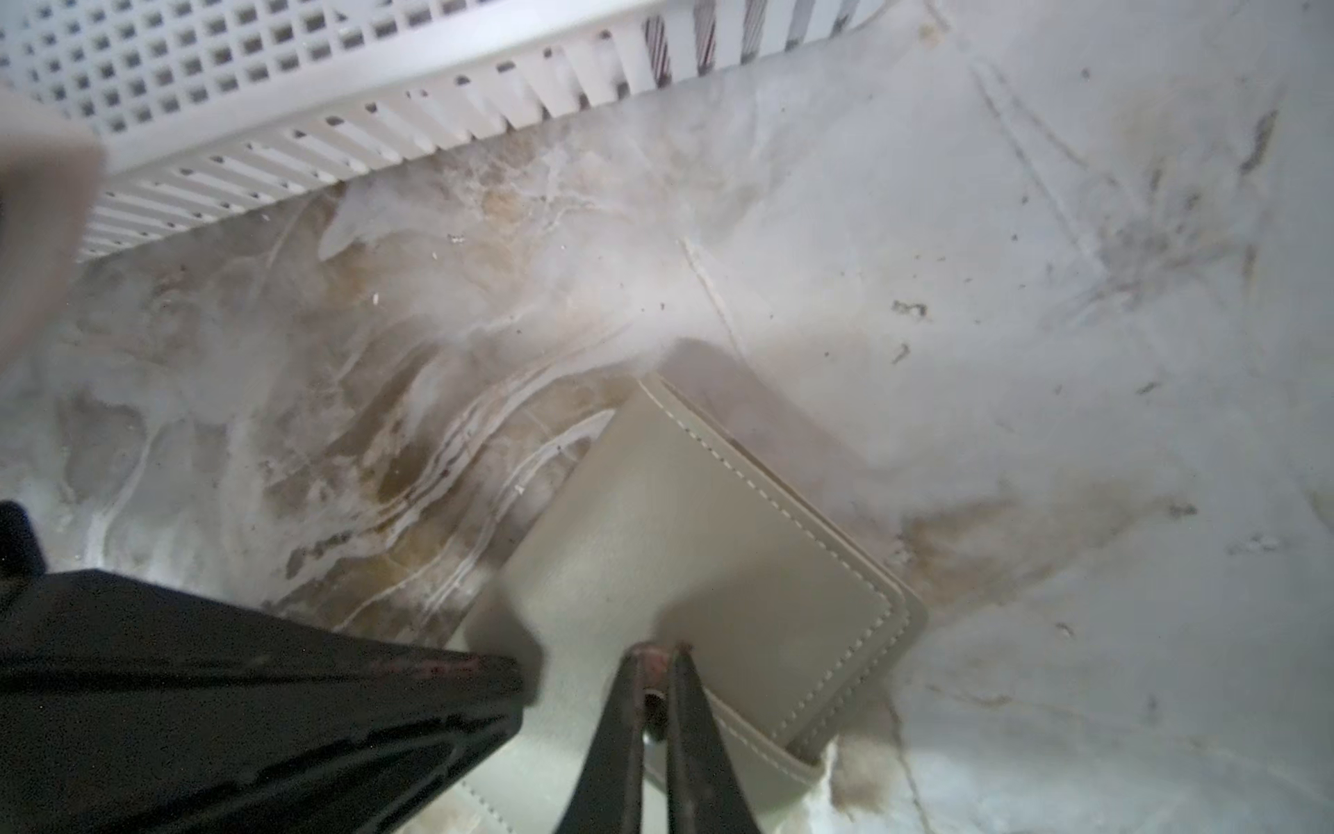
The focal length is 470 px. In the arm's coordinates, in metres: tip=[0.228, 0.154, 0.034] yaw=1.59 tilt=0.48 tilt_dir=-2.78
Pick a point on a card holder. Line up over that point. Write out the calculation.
Card holder: at (707, 563)
Spot straight below the gripper: (676, 629)
Gap right in the picture ~ 0.008 m
Gap up in the picture ~ 0.021 m
Picture right, in the arm's axes = (cos(yaw), sin(yaw)) = (cos(1.59), sin(1.59)) = (-0.019, 1.000)
Picture up, in the arm's axes = (-sin(yaw), cos(yaw)) = (-1.000, -0.019)
Move = gap right * picture right + gap up * picture up = 0.008 * (-0.019, 1.000) + 0.021 * (-1.000, -0.019) = (-0.021, 0.008) m
New position = tip + move = (0.228, 0.154) + (-0.021, 0.008) = (0.207, 0.162) m
Distance to move = sqrt((-0.021)**2 + 0.008**2) = 0.022 m
Already lined up (within 0.02 m)? 0.022 >= 0.02, so no
